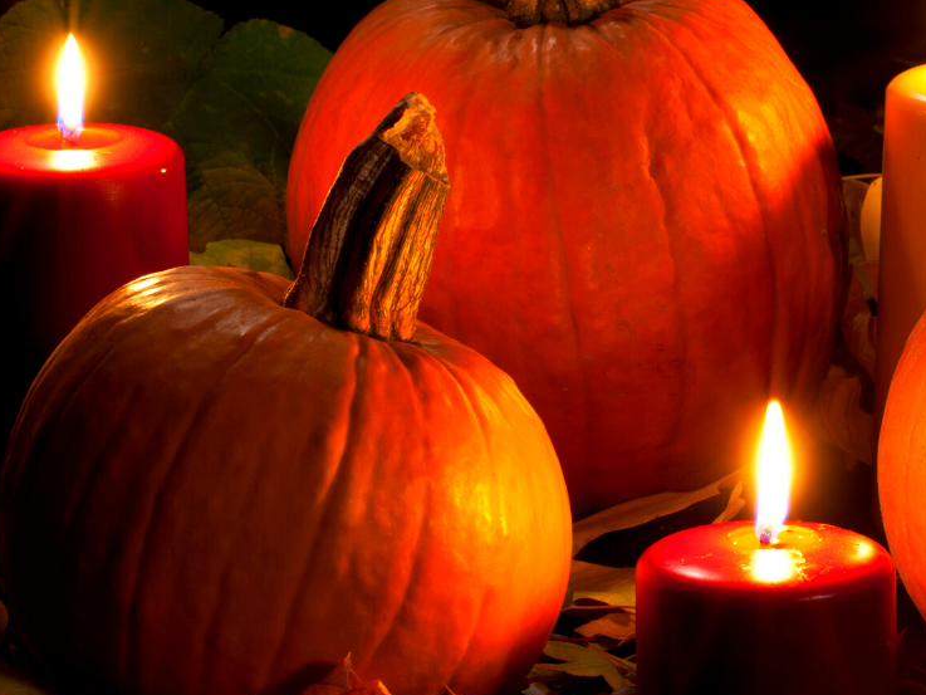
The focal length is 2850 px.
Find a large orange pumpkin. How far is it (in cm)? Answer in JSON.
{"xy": [607, 191], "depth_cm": 84.4}
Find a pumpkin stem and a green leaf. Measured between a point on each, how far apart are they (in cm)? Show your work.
Pumpkin stem: pixel (377, 229), depth: about 73.5 cm
Green leaf: pixel (156, 91), depth: about 106.2 cm
Gap across the image: about 12.3 cm
Depth gap = 106.2 - 73.5 = 32.7 cm
Distance = sqrt(gap across the image^2 + depth gap^2) = sqrt(12.3^2 + 32.7^2) = 34.9 cm
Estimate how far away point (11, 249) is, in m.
0.81
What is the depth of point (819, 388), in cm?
92.5
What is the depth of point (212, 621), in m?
0.71
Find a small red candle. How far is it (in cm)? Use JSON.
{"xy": [45, 259], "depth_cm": 81.4}
